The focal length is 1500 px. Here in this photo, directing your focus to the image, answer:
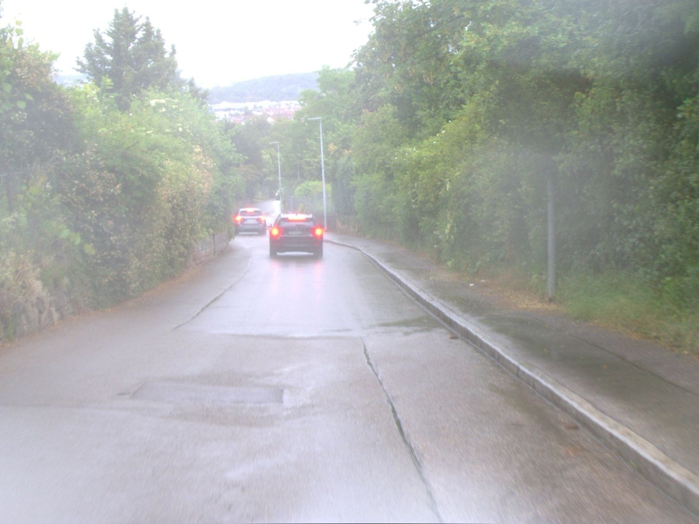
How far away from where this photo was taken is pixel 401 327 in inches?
776

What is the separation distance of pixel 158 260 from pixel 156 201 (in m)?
2.23

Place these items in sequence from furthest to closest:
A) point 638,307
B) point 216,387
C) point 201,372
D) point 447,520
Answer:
point 638,307
point 201,372
point 216,387
point 447,520

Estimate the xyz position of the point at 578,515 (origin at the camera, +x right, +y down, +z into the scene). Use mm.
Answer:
(1164, 1277, 7597)

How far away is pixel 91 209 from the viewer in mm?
23396

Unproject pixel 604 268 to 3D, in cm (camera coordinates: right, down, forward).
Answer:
(354, 9, 2072)

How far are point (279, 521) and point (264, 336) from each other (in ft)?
33.8

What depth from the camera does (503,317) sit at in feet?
61.9

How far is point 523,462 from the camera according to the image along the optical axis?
913 centimetres

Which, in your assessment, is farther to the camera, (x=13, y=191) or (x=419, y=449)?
(x=13, y=191)

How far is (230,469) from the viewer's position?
29.0 ft

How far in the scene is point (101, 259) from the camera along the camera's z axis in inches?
920

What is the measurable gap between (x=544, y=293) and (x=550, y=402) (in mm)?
11472

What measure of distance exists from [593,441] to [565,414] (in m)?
1.21

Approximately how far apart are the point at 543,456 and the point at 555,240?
14.9m

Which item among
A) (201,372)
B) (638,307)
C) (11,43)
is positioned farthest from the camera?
(11,43)

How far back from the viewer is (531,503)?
26.0 feet

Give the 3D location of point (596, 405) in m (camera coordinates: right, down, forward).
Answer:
(1.80, 1.03, 10.88)

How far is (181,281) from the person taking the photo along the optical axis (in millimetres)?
29949

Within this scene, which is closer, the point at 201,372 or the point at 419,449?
the point at 419,449

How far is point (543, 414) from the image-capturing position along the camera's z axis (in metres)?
11.3

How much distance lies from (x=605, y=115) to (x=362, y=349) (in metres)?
4.45

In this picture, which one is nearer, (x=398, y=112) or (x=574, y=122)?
(x=574, y=122)
